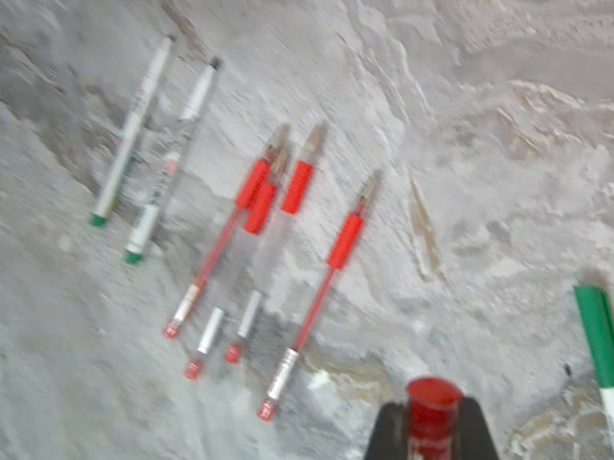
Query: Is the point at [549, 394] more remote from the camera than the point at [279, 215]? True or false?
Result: false
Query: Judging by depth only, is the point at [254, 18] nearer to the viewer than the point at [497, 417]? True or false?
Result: false
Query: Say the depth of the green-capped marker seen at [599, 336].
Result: 222 mm
